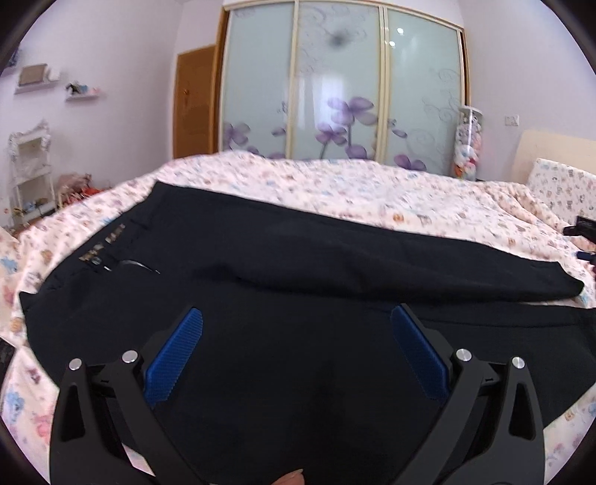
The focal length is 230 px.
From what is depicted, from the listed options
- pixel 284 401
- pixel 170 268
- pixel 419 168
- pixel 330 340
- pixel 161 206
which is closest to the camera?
pixel 284 401

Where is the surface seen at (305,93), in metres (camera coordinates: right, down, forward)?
(0.072, -1.406, 1.819)

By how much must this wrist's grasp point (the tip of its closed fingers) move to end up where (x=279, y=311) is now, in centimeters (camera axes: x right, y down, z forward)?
(-1.6, 2.5, 6.4)

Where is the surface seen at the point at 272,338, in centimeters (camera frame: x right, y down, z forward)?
(-1.9, 7.3, 16.6)

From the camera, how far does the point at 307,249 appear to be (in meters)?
0.253

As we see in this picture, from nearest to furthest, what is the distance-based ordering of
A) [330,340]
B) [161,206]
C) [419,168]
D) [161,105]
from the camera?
1. [330,340]
2. [161,206]
3. [419,168]
4. [161,105]

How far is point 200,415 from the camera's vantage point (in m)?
0.104

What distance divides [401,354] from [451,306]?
0.106 m

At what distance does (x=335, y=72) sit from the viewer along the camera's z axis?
1.680 metres

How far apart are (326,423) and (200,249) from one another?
0.787 feet

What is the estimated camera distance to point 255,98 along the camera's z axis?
74.90 inches

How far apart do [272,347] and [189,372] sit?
65 mm

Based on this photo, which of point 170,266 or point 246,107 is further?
point 246,107

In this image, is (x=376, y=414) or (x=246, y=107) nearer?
(x=376, y=414)

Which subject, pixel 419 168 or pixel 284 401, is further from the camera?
pixel 419 168

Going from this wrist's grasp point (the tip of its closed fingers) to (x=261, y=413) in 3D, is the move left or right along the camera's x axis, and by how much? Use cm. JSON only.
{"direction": "left", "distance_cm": 2.2}

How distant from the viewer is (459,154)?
1580mm

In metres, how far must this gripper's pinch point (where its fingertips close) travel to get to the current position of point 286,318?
0.063

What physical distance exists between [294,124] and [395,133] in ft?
3.165

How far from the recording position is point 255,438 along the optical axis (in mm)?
98

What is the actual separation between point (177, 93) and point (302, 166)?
279.0cm

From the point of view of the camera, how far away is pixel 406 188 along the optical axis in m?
0.829

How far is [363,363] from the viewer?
0.150 m

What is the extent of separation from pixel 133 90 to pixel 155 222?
278.5 centimetres

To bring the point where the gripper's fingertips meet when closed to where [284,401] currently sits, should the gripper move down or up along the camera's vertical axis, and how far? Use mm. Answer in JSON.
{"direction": "down", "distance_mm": 67}

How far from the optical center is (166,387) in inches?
2.46

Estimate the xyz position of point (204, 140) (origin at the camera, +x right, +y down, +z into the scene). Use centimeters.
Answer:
(-103.4, -115.0, 222.5)
